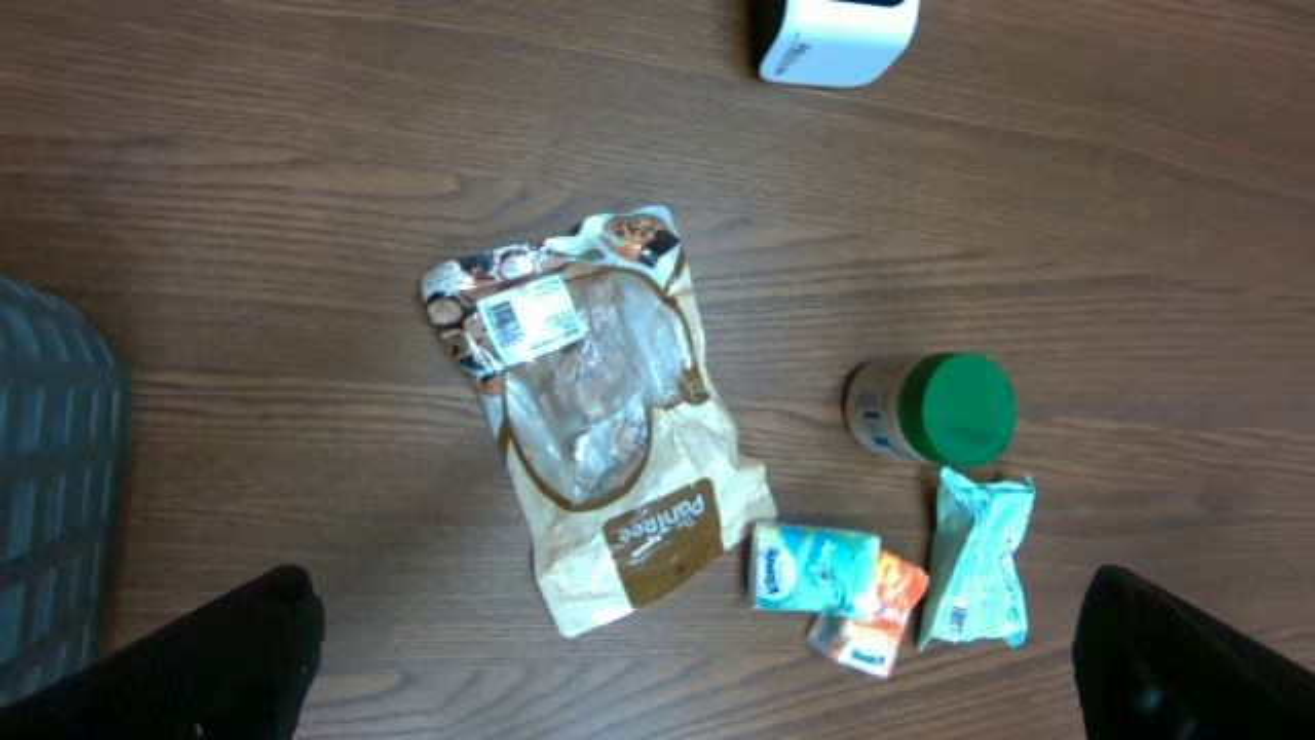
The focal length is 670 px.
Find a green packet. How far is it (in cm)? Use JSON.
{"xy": [983, 510], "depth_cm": 43.4}
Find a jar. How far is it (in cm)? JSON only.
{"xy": [933, 403], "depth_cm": 37.4}
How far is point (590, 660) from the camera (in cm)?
40.2
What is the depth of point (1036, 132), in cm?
50.5
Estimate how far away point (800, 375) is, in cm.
44.5
